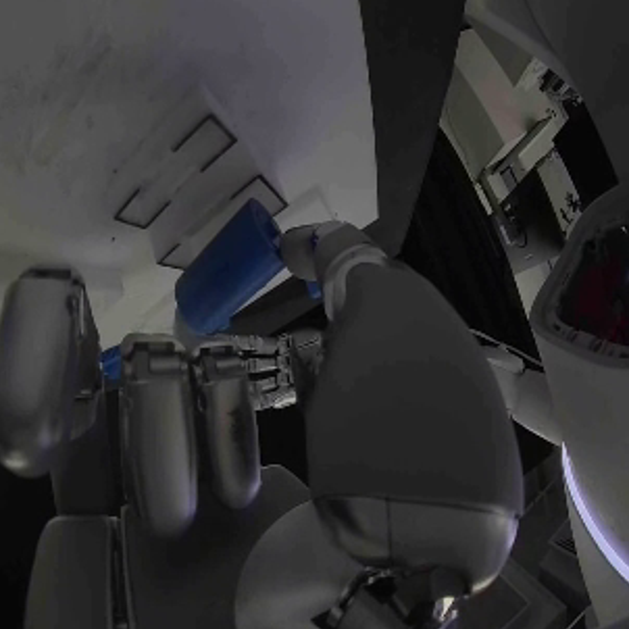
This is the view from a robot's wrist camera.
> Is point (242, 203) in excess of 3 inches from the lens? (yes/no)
Yes.
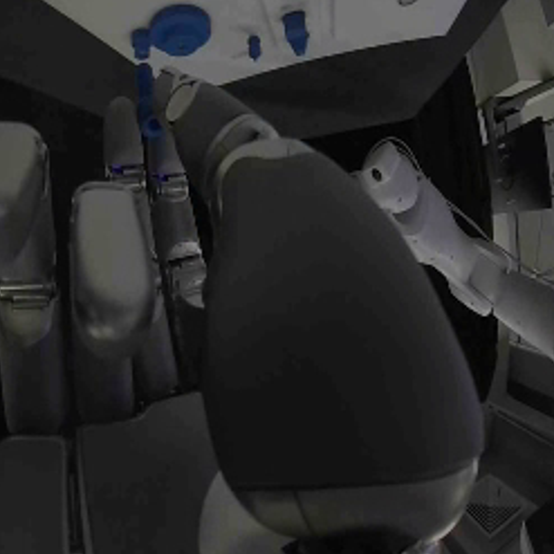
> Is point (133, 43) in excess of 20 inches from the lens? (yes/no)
No.
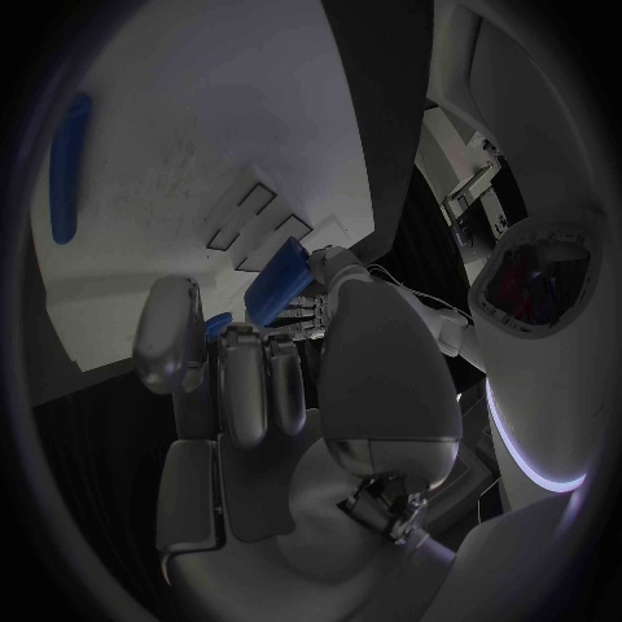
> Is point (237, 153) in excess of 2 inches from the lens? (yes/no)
Yes.
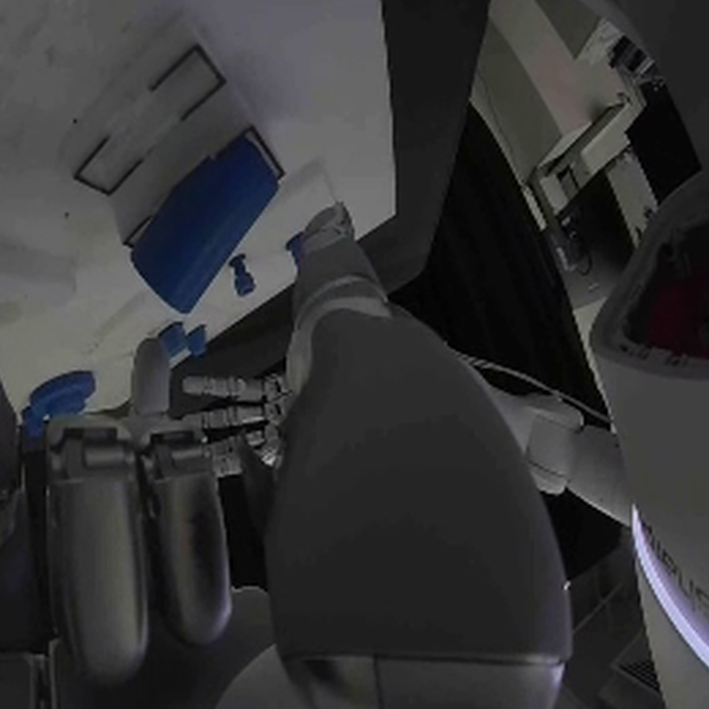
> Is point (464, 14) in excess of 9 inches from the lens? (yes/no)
No.
